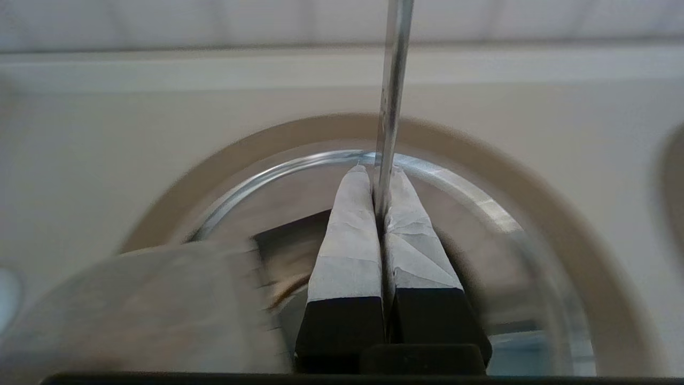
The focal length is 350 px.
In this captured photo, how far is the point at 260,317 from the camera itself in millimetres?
188

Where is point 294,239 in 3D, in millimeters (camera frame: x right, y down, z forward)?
(-31, 27, 222)

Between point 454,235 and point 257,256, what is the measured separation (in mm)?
128

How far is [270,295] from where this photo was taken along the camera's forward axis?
19.8 centimetres

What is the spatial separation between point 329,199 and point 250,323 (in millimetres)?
95

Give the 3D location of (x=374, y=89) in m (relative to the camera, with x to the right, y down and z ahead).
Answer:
(0.029, -0.097, 0.309)

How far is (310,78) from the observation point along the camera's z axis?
1.008ft

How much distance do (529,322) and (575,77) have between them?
24.0 cm

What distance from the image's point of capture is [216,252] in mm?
205

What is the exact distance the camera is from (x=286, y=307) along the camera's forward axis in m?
0.196

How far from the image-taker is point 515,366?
186 mm

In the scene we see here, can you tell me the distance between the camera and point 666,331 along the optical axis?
0.641 feet

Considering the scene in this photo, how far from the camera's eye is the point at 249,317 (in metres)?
0.187

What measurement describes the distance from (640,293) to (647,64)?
0.232 m
